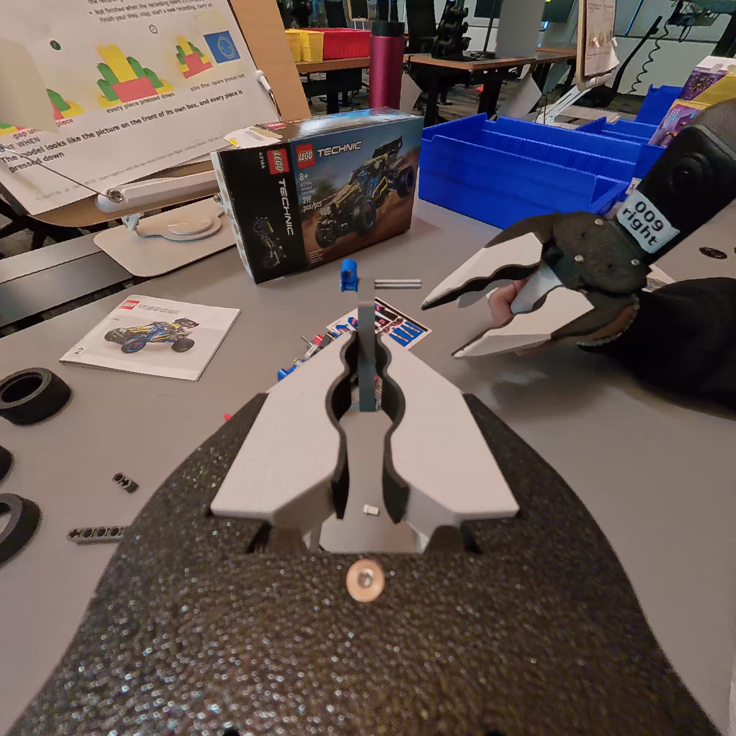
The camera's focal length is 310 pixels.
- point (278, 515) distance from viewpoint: 0.064 m
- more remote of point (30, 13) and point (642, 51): point (642, 51)
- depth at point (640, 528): 0.211 m
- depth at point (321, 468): 0.073 m
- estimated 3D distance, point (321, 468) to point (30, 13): 0.445 m
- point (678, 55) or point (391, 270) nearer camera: point (391, 270)
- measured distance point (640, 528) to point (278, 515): 0.264 m
